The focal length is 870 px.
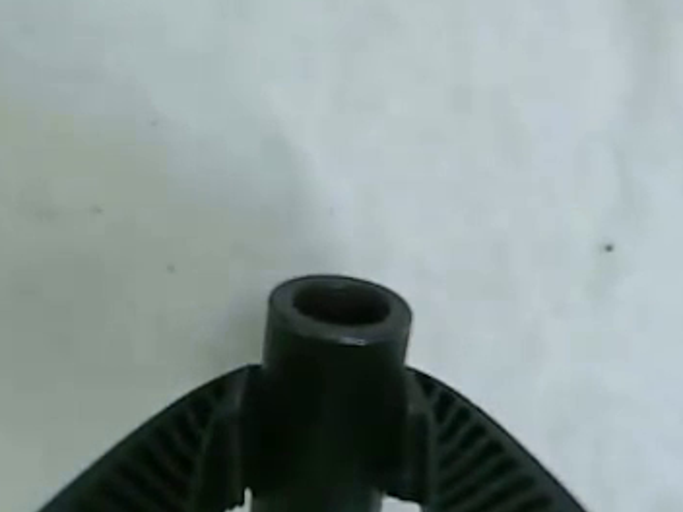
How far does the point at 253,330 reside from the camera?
13.9 centimetres

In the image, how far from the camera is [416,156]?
127mm

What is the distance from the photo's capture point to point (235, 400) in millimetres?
118

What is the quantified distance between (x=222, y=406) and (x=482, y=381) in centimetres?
4.6

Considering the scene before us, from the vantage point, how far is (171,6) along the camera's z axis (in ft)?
0.396

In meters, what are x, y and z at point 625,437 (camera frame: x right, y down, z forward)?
(0.046, 0.030, 0.143)

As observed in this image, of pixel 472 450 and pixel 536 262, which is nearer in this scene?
pixel 472 450

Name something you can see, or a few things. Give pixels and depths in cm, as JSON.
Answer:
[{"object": "black sleeve", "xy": [332, 425], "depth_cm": 11.4}]

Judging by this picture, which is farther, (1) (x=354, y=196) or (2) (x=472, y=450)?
(1) (x=354, y=196)

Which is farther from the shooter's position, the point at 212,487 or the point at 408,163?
the point at 408,163

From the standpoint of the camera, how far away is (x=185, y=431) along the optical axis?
0.112 meters

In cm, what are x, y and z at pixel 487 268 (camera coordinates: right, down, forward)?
(2.2, 0.2, 13.3)

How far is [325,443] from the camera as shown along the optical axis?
11.5 cm

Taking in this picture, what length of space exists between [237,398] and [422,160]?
43 millimetres

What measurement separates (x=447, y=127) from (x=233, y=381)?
4.7cm

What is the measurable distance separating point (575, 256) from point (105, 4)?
0.251 ft

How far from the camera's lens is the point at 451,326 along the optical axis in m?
0.137

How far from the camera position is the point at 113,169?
0.130 m
